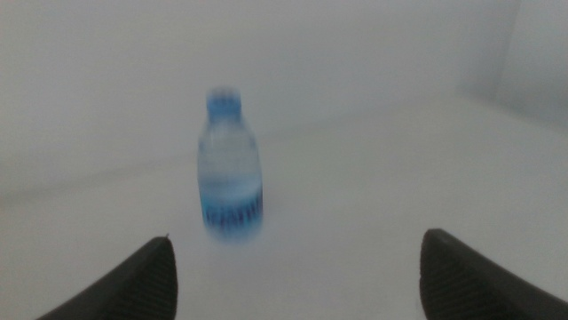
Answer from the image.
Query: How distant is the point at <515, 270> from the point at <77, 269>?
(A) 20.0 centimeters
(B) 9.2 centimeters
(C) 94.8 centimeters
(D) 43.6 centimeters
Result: D
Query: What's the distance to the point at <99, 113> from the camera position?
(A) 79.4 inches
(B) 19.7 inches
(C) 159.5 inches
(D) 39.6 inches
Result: B
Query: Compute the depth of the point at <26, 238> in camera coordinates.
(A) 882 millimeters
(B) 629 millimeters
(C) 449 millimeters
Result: C
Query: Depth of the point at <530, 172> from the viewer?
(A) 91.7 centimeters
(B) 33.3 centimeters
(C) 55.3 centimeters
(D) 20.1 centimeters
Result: C
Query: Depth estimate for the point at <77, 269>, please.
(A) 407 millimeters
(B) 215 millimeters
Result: A
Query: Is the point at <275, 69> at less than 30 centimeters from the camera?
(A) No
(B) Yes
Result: A
